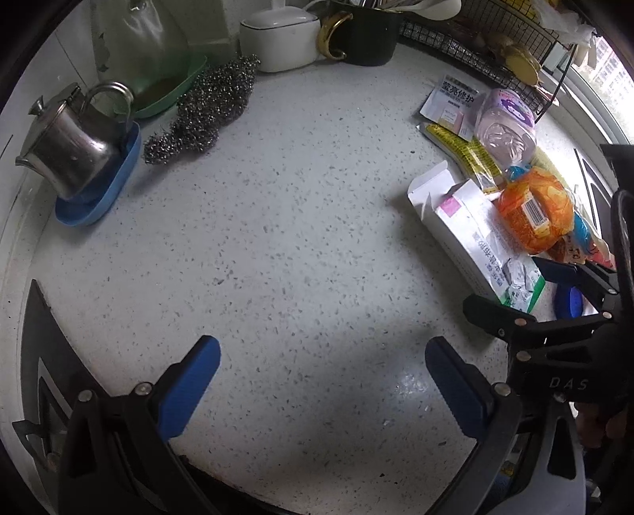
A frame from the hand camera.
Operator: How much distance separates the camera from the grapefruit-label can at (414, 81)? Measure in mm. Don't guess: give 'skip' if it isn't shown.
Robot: skip
